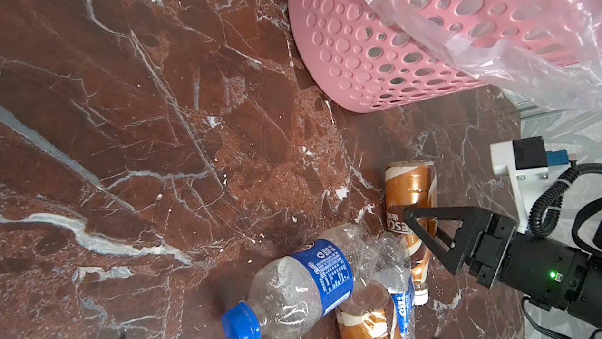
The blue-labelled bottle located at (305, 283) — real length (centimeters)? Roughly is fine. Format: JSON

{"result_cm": 13}

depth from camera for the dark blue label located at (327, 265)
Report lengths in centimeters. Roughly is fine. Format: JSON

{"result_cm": 28}

